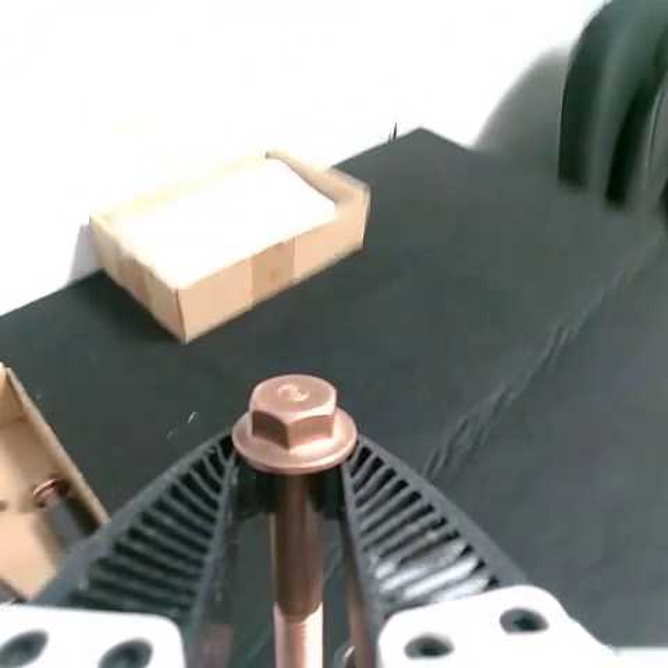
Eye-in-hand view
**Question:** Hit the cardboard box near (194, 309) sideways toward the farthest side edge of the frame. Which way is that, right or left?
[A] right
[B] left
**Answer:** [A] right

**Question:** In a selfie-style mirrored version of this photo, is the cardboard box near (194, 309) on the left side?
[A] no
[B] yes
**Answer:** [A] no

